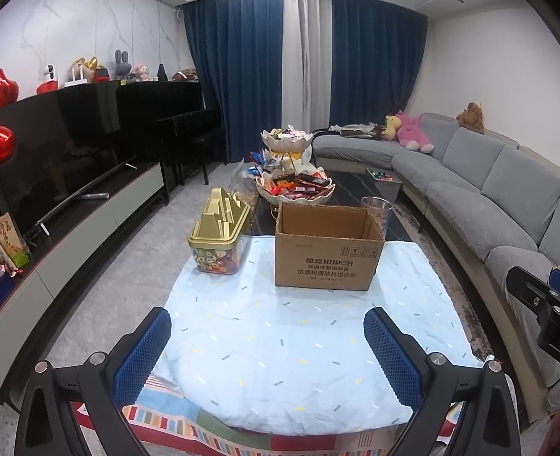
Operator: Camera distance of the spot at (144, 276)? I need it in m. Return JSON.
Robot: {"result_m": 1.13}
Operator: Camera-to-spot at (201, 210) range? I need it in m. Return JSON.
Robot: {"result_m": 1.79}
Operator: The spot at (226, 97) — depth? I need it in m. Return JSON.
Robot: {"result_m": 2.48}
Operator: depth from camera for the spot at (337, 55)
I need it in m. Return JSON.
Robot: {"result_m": 2.19}
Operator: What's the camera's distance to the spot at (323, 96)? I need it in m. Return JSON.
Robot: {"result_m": 2.50}
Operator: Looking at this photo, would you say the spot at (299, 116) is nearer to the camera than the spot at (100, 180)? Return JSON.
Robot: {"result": false}
